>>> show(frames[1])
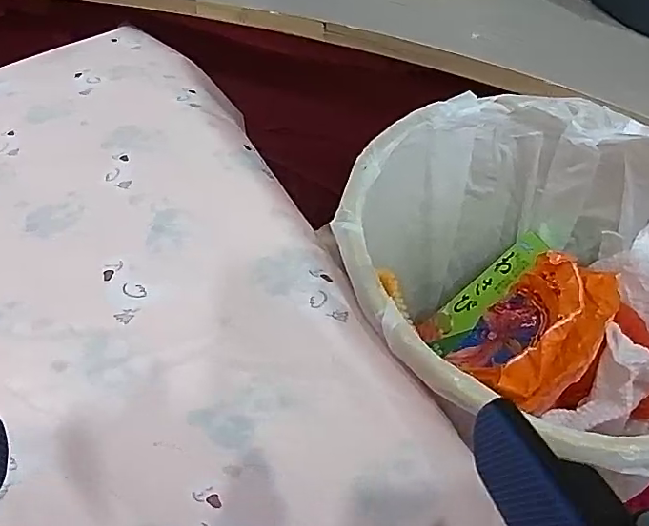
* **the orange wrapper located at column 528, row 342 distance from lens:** 0.31 meters
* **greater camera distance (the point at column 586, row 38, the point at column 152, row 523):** the point at column 586, row 38
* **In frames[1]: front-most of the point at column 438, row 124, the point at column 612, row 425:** the point at column 612, row 425
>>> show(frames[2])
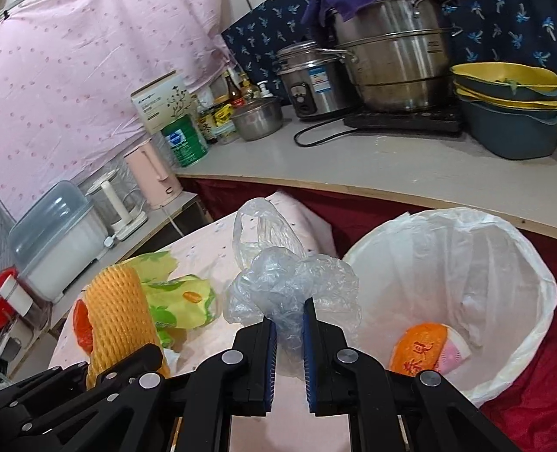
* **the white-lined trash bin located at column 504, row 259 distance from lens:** 0.24 meters
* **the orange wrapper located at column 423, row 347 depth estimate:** 0.36 meters
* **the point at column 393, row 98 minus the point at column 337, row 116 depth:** -0.28 meters
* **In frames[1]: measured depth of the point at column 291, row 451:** 0.22 meters
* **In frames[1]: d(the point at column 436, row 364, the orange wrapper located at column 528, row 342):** 0.10 meters
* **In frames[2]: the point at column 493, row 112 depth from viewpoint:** 0.28 meters
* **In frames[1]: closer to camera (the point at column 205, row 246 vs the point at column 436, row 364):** the point at column 436, row 364
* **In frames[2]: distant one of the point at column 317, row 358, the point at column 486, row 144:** the point at column 486, row 144
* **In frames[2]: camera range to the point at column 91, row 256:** 0.78 meters
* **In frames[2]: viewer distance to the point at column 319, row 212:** 0.61 meters
